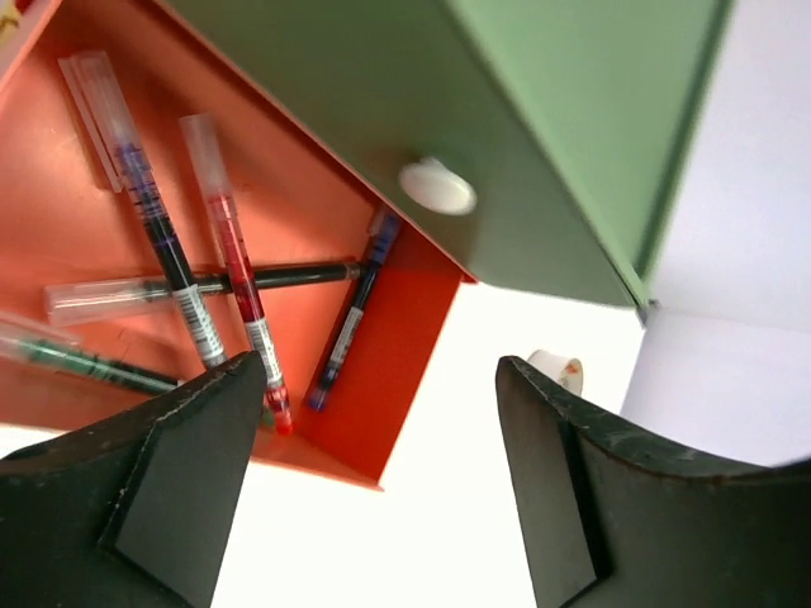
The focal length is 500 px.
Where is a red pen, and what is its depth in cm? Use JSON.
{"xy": [198, 127], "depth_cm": 18.5}
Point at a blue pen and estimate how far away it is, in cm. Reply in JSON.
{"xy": [387, 231], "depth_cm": 26.9}
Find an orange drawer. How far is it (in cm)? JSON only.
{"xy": [71, 231], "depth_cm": 16.8}
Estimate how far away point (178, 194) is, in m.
0.193
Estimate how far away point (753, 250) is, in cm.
69.2
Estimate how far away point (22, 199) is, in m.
0.156
